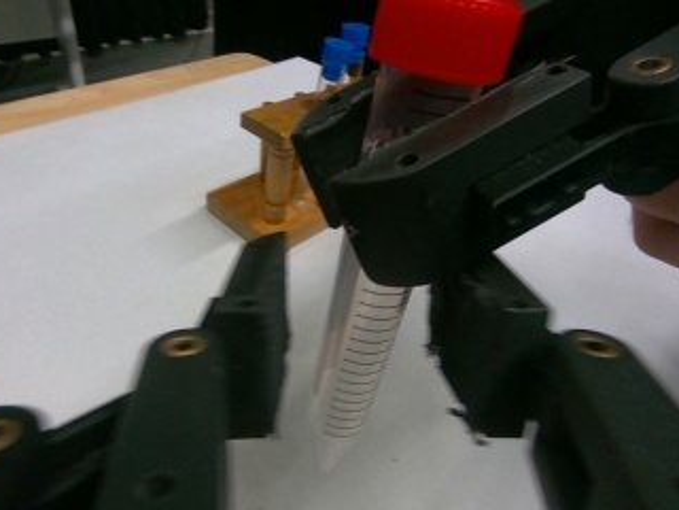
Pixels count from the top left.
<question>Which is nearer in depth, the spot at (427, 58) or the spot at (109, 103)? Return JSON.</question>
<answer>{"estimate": "spot at (427, 58)"}</answer>
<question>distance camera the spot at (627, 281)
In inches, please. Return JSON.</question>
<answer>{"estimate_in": 13.5}</answer>
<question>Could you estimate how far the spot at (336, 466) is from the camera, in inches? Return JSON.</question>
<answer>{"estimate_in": 7.9}</answer>
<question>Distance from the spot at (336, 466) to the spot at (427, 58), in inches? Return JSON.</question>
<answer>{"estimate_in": 7.2}</answer>
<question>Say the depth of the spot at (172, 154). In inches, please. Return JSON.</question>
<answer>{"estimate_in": 14.5}</answer>
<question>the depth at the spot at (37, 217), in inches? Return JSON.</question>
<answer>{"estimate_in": 11.2}</answer>
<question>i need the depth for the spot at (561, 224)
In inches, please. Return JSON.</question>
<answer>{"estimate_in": 15.3}</answer>
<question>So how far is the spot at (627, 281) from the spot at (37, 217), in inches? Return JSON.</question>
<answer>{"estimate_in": 16.1}</answer>
